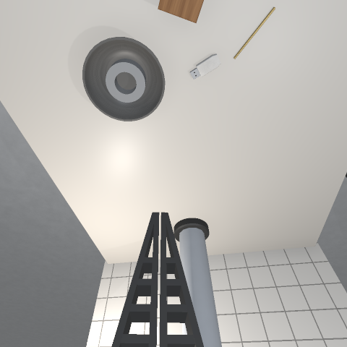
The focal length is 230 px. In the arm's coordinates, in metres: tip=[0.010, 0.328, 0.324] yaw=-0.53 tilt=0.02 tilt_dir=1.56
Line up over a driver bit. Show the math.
Driver bit: pixel (254, 32)
Where the gripper would land: (164, 65)
Gap right in the picture ≈ 0.122 m
Gap up in the picture ≈ 0.045 m
Picture right, in the arm's axes = (cos(yaw), sin(yaw)) = (cos(-0.53), sin(-0.53)) = (0.863, -0.506)
Picture up, in the arm's axes = (-sin(yaw), cos(yaw)) = (0.506, 0.863)
Move = gap right × picture right + gap up × picture up = 0.122 × (0.863, -0.506) + 0.045 × (0.506, 0.863) = (0.128, -0.023) m
Target = tip + move = (0.010, 0.328) + (0.128, -0.023) = (0.138, 0.305) m
Length of the move = √(0.128² + (-0.023)²) = 0.130 m
Lined up already (within 0.02 m)? 0.130 ≥ 0.02, so no
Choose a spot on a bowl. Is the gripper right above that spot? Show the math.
Bowl: pixel (125, 80)
Where the gripper would land: (164, 65)
Gap right in the picture ≈ -0.059 m
Gap up in the picture ≈ -0.022 m
Picture right, in the arm's axes = (cos(yaw), sin(yaw)) = (cos(-0.53), sin(-0.53)) = (0.863, -0.506)
Picture up, in the arm's axes = (-sin(yaw), cos(yaw)) = (0.506, 0.863)
Move = gap right × picture right + gap up × picture up = -0.059 × (0.863, -0.506) + (-0.022) × (0.506, 0.863) = (-0.062, 0.011) m
Target = tip + move = (0.010, 0.328) + (-0.062, 0.011) = (-0.052, 0.339) m
Length of the move = √((-0.062)² + 0.011²) = 0.063 m
Lined up (within 0.02 m)? 0.063 ≥ 0.02, so no
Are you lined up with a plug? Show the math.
Plug: pixel (206, 66)
Where the gripper would land: (164, 65)
Gap right in the picture ≈ 0.061 m
Gap up in the picture ≈ 0.002 m
Picture right, in the arm's axes = (cos(yaw), sin(yaw)) = (cos(-0.53), sin(-0.53)) = (0.863, -0.506)
Picture up, in the arm's axes = (-sin(yaw), cos(yaw)) = (0.506, 0.863)
Move = gap right × picture right + gap up × picture up = 0.061 × (0.863, -0.506) + 0.002 × (0.506, 0.863) = (0.054, -0.029) m
Target = tip + move = (0.010, 0.328) + (0.054, -0.029) = (0.064, 0.299) m
Length of the move = √(0.054² + (-0.029)²) = 0.061 m
Lined up (within 0.02 m)? 0.061 ≥ 0.02, so no
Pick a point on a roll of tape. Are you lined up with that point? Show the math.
Roll of tape: pixel (117, 89)
Where the gripper would land: (164, 65)
Gap right in the picture ≈ -0.069 m
Gap up in the picture ≈ -0.029 m
Picture right, in the arm's axes = (cos(yaw), sin(yaw)) = (cos(-0.53), sin(-0.53)) = (0.863, -0.506)
Picture up, in the arm's axes = (-sin(yaw), cos(yaw)) = (0.506, 0.863)
Move = gap right × picture right + gap up × picture up = -0.069 × (0.863, -0.506) + (-0.029) × (0.506, 0.863) = (-0.074, 0.010) m
Target = tip + move = (0.010, 0.328) + (-0.074, 0.010) = (-0.064, 0.338) m
Length of the move = √((-0.074)² + 0.010²) = 0.075 m
Lined up (within 0.02 m)? 0.075 ≥ 0.02, so no
